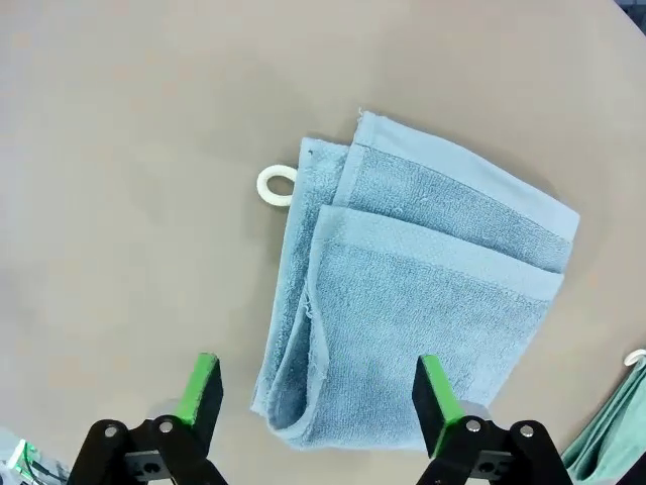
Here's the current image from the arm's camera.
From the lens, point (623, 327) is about 0.246 m away.
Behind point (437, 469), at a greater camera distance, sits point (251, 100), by 0.104 m.
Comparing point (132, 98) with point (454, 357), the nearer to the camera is point (132, 98).
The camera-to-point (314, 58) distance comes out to 0.171 m.
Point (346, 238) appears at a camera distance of 0.187 m.
